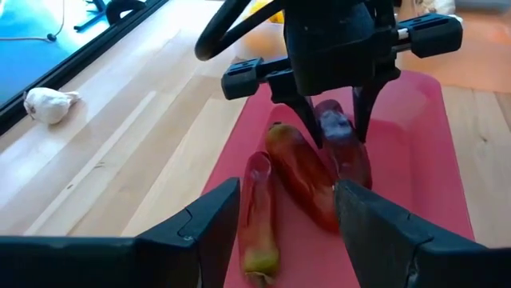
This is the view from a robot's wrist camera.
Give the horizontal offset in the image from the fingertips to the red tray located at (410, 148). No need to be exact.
Right: 16 cm
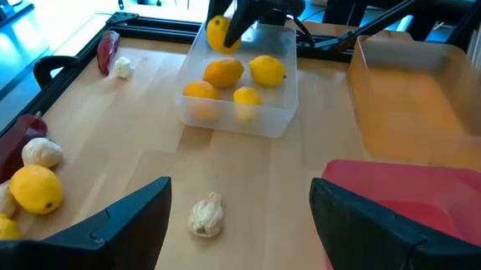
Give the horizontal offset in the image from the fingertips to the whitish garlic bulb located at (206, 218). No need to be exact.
Left: 2 cm
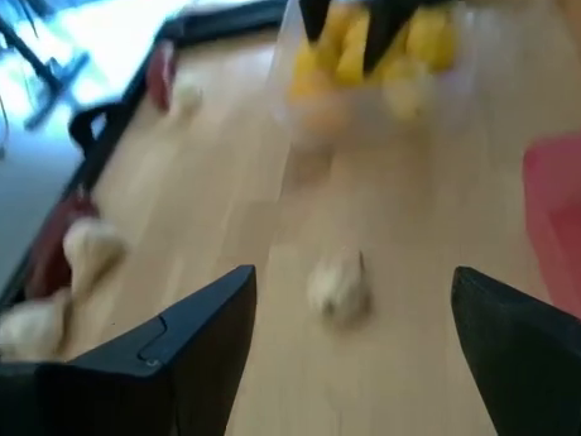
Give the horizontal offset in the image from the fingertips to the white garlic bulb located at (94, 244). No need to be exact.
Left: 22 cm
